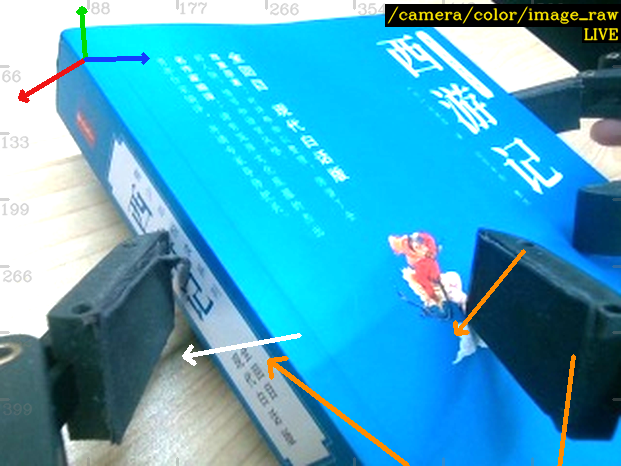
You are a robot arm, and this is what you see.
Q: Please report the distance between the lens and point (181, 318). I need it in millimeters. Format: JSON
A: {"value_mm": 120}
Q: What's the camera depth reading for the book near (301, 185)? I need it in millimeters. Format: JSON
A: {"value_mm": 109}
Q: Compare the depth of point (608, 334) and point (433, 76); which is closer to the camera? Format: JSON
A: {"value": "point (608, 334)"}
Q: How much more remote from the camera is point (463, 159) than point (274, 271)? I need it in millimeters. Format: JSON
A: {"value_mm": 59}
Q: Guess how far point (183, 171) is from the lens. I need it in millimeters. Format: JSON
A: {"value_mm": 95}
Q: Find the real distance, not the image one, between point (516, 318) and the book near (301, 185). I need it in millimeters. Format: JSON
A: {"value_mm": 57}
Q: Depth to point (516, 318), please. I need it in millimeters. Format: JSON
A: {"value_mm": 78}
